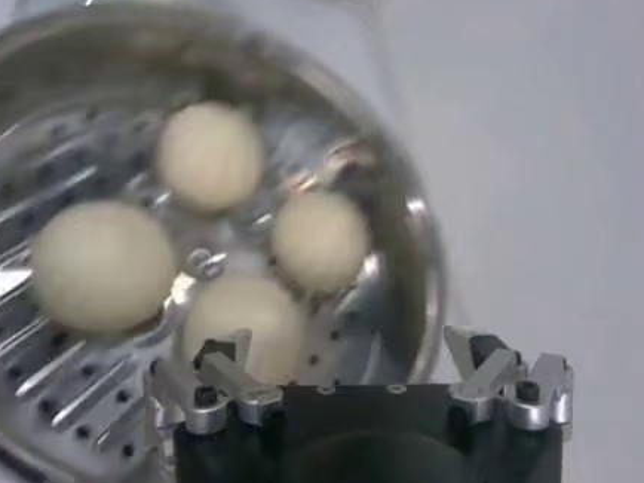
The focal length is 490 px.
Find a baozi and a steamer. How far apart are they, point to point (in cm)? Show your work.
Baozi: at (103, 263), depth: about 25.2 cm
Steamer: at (420, 257), depth: about 33.0 cm
Gap across the image: about 17.9 cm
Depth gap = 33.0 - 25.2 = 7.8 cm
Distance = sqrt(gap across the image^2 + depth gap^2) = sqrt(17.9^2 + 7.8^2) = 19.5 cm
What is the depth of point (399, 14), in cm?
80.8
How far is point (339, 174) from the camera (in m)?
0.389
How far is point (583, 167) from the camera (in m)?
0.513
